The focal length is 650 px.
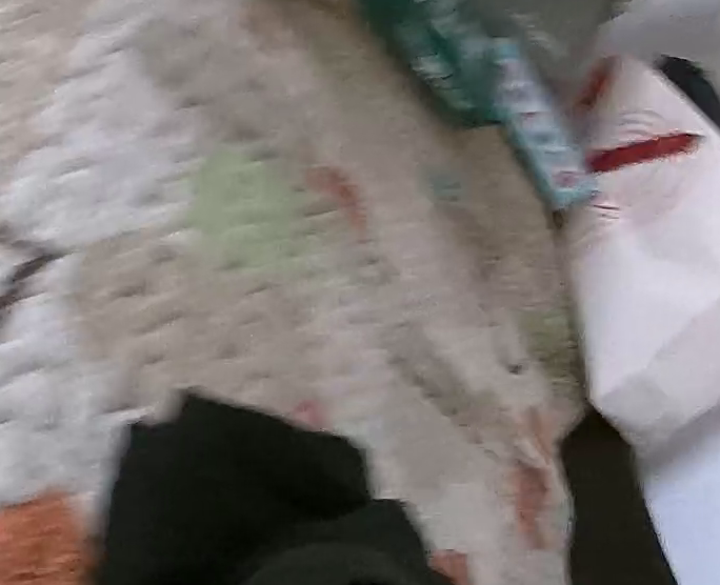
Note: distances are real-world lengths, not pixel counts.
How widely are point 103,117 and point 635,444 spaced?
0.739 meters

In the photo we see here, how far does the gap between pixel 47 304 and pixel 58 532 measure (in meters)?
0.071

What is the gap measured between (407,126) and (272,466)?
453 mm

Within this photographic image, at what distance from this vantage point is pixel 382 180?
500 millimetres

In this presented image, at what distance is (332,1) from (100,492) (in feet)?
1.505

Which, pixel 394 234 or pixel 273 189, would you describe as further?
pixel 394 234

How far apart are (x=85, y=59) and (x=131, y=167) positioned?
2.44 inches

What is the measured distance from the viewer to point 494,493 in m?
0.486

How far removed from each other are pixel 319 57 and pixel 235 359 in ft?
1.136

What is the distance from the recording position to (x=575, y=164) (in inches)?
29.30

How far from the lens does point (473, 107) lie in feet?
1.911

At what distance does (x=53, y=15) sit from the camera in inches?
10.23

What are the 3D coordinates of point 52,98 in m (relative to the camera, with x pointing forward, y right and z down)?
(0.228, -0.115, -0.082)

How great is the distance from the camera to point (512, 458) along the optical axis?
20.64 inches

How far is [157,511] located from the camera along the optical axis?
16.8cm

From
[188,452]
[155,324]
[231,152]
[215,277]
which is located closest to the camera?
[188,452]

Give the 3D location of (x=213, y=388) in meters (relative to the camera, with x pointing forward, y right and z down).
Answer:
(0.226, -0.052, 0.034)

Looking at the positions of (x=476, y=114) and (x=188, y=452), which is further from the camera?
(x=476, y=114)

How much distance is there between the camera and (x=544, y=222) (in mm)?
763

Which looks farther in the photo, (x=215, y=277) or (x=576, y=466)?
(x=576, y=466)

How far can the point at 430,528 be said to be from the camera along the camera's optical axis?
1.230ft

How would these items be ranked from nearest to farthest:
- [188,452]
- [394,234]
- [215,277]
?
[188,452]
[215,277]
[394,234]

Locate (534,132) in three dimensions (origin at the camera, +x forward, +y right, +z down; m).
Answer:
(0.726, 0.206, -0.193)
